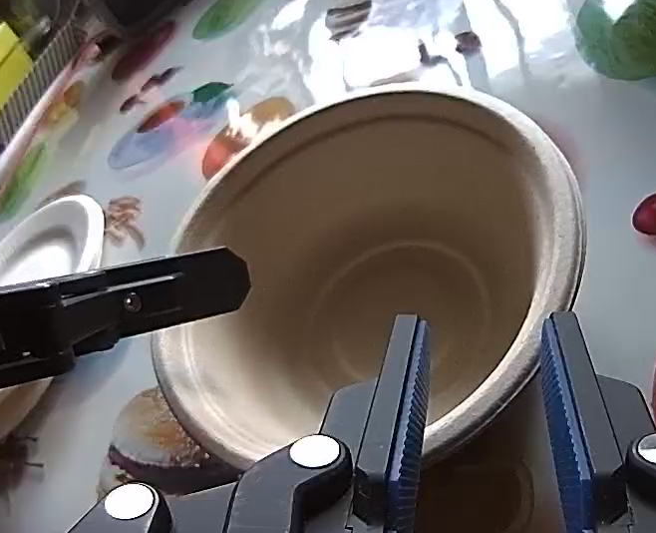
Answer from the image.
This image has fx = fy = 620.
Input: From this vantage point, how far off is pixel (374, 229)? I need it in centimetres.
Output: 21.4 centimetres
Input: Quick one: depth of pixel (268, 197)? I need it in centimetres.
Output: 21.4 centimetres
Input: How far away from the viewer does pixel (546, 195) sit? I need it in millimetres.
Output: 148 millimetres
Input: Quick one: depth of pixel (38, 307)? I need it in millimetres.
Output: 118 millimetres
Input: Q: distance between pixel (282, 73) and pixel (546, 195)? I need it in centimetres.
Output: 26.3 centimetres
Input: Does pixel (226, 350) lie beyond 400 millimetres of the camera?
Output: no
